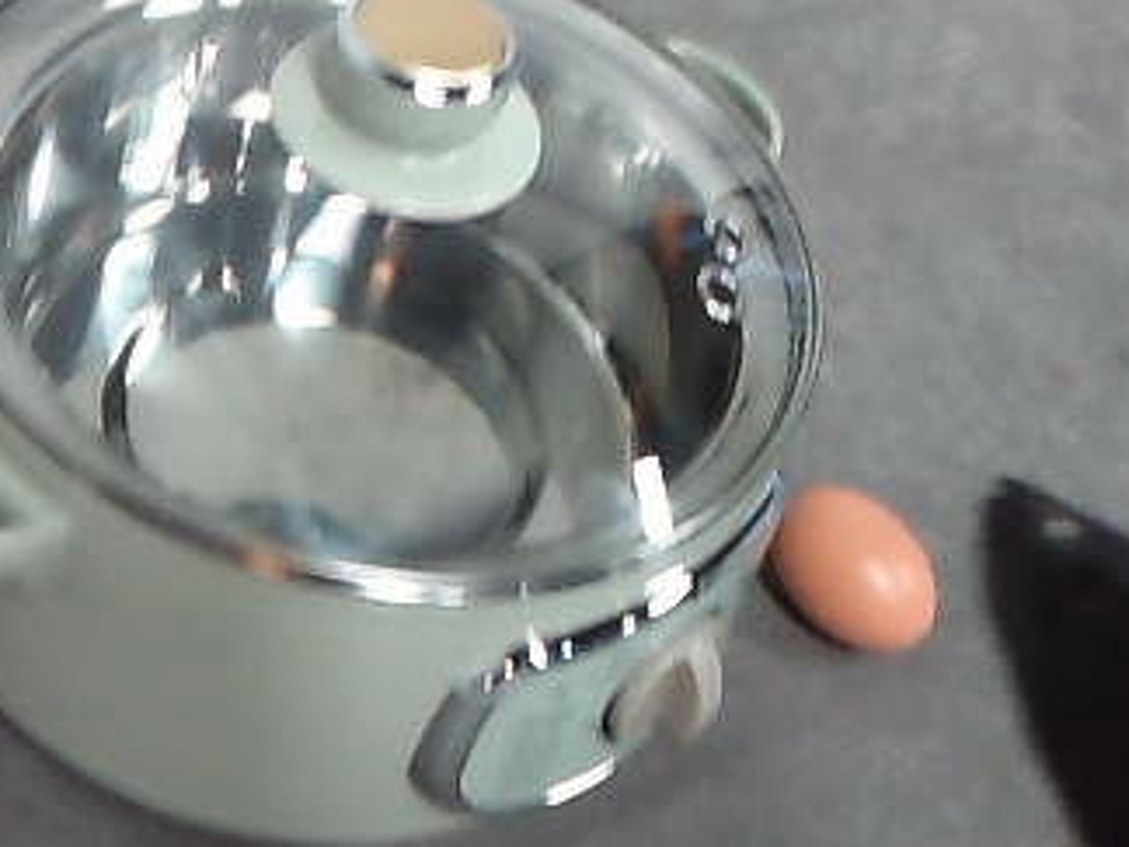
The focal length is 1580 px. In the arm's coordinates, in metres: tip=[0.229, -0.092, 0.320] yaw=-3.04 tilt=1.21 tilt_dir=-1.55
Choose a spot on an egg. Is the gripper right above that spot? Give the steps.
Egg: at (848, 566)
Where the gripper would land: below the image
Gap right in the image ≈ 0.182 m
Gap up in the image ≈ 0.222 m
Image right, in the arm's axes = (cos(yaw), sin(yaw)) = (cos(-3.04), sin(-3.04)) = (-0.995, -0.101)
Image up, in the arm's axes = (-sin(yaw), cos(yaw)) = (0.101, -0.995)
Move = gap right × image right + gap up × image up = 0.182 × (-0.995, -0.101) + 0.222 × (0.101, -0.995) = (-0.159, -0.239) m
Target = tip + move = (0.229, -0.092) + (-0.159, -0.239) = (0.070, -0.331) m
Distance to move = √((-0.159)² + (-0.239)²) = 0.287 m
Lined up (within 0.02 m)? 0.287 ≥ 0.02, so no
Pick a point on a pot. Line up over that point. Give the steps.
Pot: at (346, 350)
Where the gripper would land: below the image
Gap right in the image ≈ 0.018 m
Gap up in the image ≈ 0.281 m
Image right, in the arm's axes = (cos(yaw), sin(yaw)) = (cos(-3.04), sin(-3.04)) = (-0.995, -0.101)
Image up, in the arm's axes = (-sin(yaw), cos(yaw)) = (0.101, -0.995)
Move = gap right × image right + gap up × image up = 0.018 × (-0.995, -0.101) + 0.281 × (0.101, -0.995) = (0.010, -0.281) m
Target = tip + move = (0.229, -0.092) + (0.010, -0.281) = (0.239, -0.373) m
Distance to move = √(0.010² + (-0.281)²) = 0.281 m
Lined up before moving (within 0.02 m)? 0.281 ≥ 0.02, so no
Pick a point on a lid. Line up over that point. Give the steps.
Lid: at (360, 256)
Where the gripper would land: below the image
Gap right in the image ≈ 0.016 m
Gap up in the image ≈ 0.299 m
Image right, in the arm's axes = (cos(yaw), sin(yaw)) = (cos(-3.04), sin(-3.04)) = (-0.995, -0.101)
Image up, in the arm's axes = (-sin(yaw), cos(yaw)) = (0.101, -0.995)
Move = gap right × image right + gap up × image up = 0.016 × (-0.995, -0.101) + 0.299 × (0.101, -0.995) = (0.014, -0.299) m
Target = tip + move = (0.229, -0.092) + (0.014, -0.299) = (0.243, -0.391) m
Distance to move = √(0.014² + (-0.299)²) = 0.299 m
Lined up before moving (within 0.02 m)? 0.299 ≥ 0.02, so no
